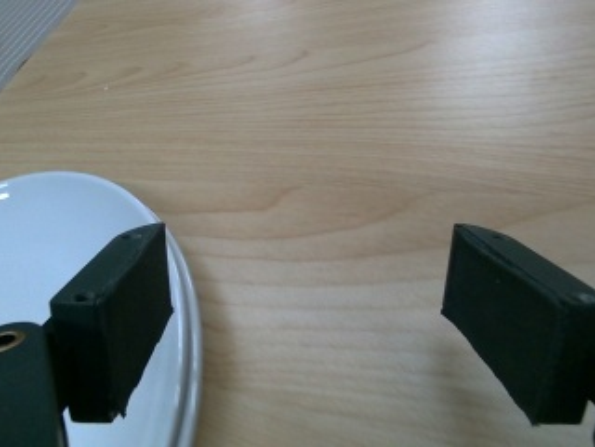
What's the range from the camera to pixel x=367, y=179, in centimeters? 17.0cm
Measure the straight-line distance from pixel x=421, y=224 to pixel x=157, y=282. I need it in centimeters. 10.2cm
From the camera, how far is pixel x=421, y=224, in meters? 0.153m
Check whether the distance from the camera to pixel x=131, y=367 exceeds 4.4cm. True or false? True
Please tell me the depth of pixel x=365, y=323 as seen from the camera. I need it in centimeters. 13.7cm
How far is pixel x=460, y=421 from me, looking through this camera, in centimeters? 11.6cm
